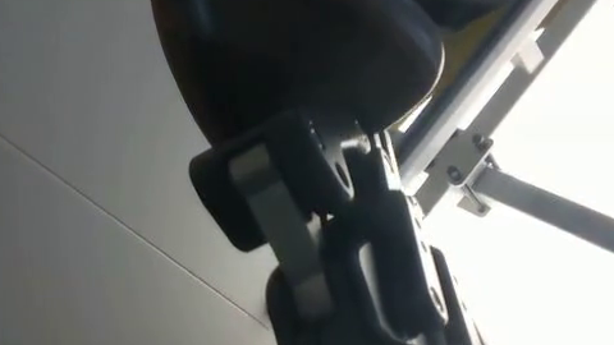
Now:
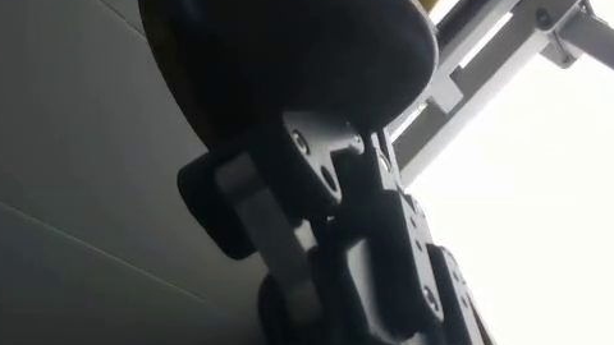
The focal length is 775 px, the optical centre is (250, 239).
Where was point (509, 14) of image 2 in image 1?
[424, 174]
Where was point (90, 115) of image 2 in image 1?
[55, 283]
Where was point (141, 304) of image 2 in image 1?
out of view
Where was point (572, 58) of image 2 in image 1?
[487, 207]
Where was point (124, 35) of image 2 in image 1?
[85, 209]
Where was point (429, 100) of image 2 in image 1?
hidden
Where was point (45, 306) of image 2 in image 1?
out of view
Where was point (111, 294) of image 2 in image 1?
out of view
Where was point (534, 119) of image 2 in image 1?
[461, 263]
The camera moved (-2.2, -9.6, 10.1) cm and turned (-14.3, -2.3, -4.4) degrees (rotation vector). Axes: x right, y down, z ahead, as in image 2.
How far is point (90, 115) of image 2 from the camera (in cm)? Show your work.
In image 1: (55, 283)
Lens distortion: small
Corrected for the turn = (55, 283) rotated by (14.3, 2.3, 4.4) degrees = (89, 74)
Disparity in y = 74 - 115 = -41 px
Pixels from centre = 74 - 239 = -165 px
Depth = (focal length × move down - pixels from centre × move ahead) / disparity = (775 × (-9.6) - (-165) × 10.1) / (-41) = (-7440 - (-1666.5)) / (-41) = -5773.5 / (-41) = 140.8 cm
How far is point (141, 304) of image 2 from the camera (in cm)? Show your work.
In image 1: out of view, so can't triangulate
Estimated depth ≈ 171.6 cm
